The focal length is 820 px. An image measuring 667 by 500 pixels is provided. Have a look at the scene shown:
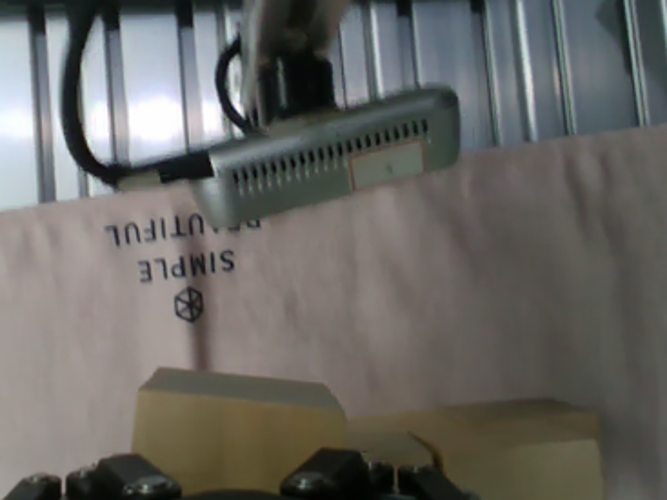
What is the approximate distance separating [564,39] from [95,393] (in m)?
0.316

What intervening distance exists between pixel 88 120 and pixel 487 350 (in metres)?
0.245

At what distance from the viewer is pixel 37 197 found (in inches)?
16.65

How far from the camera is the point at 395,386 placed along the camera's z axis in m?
0.438

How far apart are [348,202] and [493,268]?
3.31 inches

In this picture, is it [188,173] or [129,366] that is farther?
[129,366]

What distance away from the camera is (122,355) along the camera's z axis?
419mm

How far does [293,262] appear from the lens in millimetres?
434

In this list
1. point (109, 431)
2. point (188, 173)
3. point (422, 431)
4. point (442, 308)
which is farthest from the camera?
point (442, 308)

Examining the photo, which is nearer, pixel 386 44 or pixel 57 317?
pixel 57 317

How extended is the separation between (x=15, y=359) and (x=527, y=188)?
0.284 metres

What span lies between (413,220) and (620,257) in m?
0.111

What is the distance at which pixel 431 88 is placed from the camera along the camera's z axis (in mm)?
262

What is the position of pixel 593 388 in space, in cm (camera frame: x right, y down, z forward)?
(13.5, 7.2, 45.0)

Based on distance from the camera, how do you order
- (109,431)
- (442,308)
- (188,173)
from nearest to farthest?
(188,173) < (109,431) < (442,308)

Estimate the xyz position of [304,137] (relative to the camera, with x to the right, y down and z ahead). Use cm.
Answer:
(-0.9, -3.4, 25.0)

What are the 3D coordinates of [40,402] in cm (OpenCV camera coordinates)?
(-15.1, 7.9, 41.2)

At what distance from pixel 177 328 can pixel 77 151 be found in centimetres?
19.8

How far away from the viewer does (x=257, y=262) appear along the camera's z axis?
0.432 m

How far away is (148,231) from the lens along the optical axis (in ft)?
1.382

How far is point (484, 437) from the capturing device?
0.353 metres

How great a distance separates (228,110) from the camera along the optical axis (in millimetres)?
402

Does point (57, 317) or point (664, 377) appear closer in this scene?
point (57, 317)
